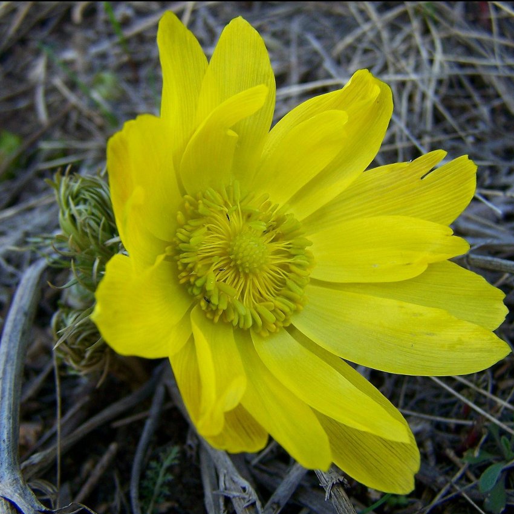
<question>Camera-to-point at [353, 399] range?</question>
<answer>0.090 m</answer>
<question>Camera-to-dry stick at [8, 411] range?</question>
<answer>0.093 m</answer>
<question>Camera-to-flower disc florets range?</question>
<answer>0.098 m</answer>
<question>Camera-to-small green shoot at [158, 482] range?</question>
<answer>0.101 m</answer>
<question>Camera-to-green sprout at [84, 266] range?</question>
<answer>0.096 m</answer>
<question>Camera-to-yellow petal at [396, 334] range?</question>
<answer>0.095 m</answer>
